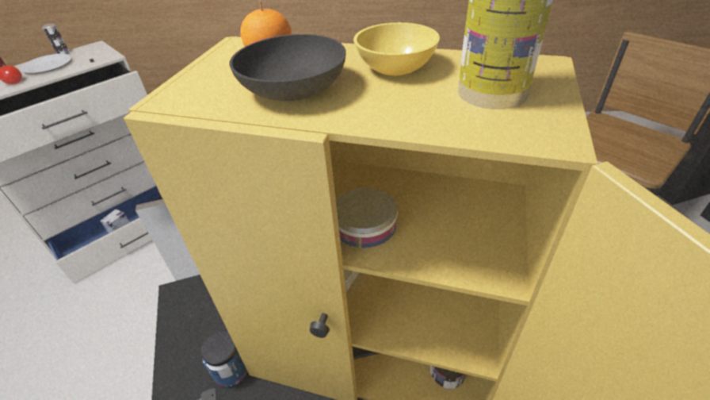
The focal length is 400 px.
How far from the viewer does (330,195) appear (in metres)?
0.403

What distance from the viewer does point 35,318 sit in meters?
1.832

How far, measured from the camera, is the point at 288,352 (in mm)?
671

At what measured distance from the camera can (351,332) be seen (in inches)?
24.92

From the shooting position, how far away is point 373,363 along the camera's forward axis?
0.790 m

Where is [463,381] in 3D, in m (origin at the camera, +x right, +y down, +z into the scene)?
(0.198, 0.332, 0.742)

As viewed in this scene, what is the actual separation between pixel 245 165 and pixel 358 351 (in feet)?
1.739

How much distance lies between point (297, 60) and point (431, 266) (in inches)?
11.27

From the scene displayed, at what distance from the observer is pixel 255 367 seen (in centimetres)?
75.6

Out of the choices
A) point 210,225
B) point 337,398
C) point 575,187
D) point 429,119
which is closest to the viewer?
point 575,187

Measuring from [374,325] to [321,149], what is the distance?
37.3cm

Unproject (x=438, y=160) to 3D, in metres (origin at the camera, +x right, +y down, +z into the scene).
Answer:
(0.124, -0.058, 0.600)

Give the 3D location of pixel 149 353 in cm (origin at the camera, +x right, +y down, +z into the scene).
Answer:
(-85.1, 63.5, 167.7)

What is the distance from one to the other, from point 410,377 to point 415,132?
1.861ft

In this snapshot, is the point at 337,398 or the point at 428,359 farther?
the point at 337,398

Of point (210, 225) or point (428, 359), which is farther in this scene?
point (428, 359)

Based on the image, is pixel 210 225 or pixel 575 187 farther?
pixel 210 225

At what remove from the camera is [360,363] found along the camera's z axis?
79.1 centimetres

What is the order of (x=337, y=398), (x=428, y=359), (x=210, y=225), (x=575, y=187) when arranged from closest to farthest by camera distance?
(x=575, y=187), (x=210, y=225), (x=428, y=359), (x=337, y=398)

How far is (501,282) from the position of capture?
464 mm

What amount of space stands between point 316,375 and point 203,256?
1.013 ft

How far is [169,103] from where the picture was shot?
0.426 m

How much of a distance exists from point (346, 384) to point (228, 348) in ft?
0.738
